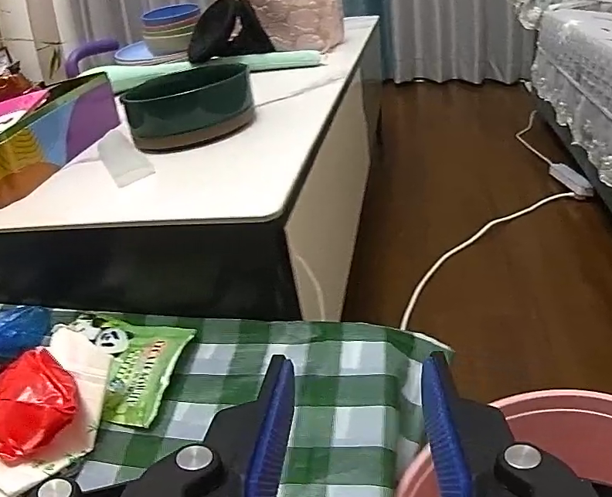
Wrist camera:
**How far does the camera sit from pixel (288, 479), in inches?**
Approximately 10.2 inches.

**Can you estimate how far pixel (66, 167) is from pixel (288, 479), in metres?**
My estimate is 0.419 metres.

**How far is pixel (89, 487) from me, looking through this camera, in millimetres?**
It's about 267 millimetres away.

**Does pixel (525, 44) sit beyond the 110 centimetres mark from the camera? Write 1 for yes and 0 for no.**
1

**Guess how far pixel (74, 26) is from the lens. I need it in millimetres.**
It's 1885 millimetres away.

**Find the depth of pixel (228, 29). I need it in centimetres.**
Looks like 68.0 centimetres.

